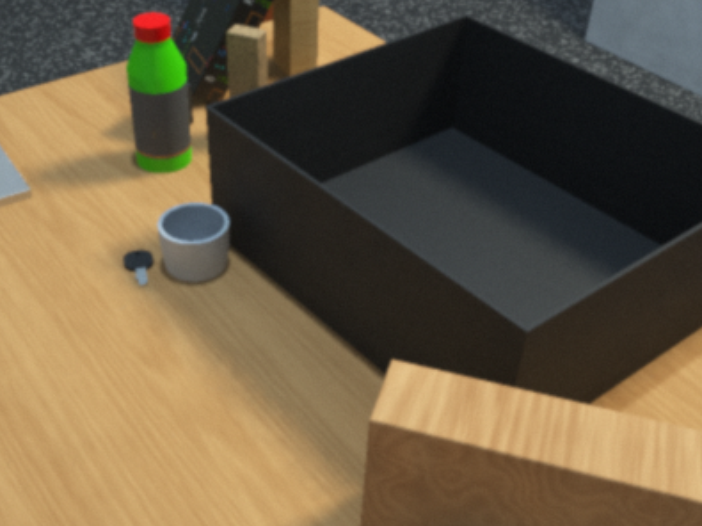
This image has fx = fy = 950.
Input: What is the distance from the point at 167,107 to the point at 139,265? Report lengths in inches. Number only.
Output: 6
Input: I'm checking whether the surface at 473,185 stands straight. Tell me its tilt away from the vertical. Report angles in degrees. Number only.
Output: 90
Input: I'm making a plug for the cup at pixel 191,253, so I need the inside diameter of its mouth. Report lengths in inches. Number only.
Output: 2
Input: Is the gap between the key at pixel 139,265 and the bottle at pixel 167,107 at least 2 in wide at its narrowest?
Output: Yes
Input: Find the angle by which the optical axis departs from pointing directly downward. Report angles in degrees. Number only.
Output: 52
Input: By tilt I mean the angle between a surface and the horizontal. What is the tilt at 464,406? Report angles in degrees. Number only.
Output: 0
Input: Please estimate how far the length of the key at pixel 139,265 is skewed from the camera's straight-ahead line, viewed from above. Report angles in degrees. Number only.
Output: 17
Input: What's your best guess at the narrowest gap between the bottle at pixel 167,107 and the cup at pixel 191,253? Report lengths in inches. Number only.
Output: 4
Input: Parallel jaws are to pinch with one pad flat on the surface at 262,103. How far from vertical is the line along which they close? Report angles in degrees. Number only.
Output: 90
